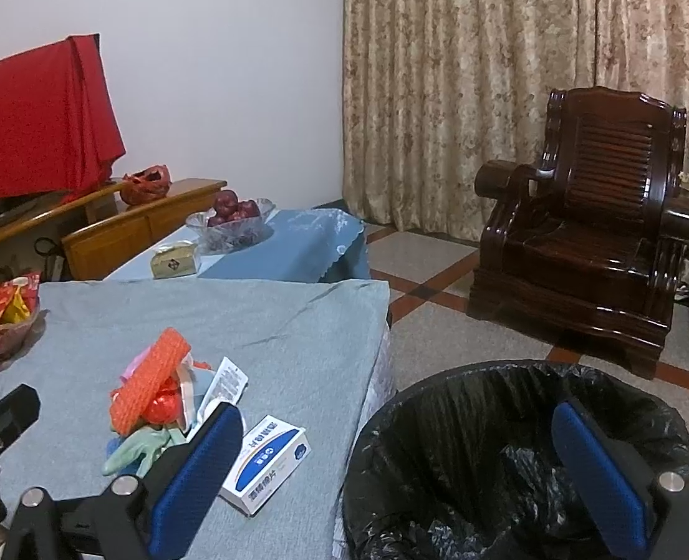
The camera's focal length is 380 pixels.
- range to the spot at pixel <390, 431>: 37.3 cm
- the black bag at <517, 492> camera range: 39.2 cm
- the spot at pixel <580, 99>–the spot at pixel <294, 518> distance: 195.9 cm
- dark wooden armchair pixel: <585, 249>
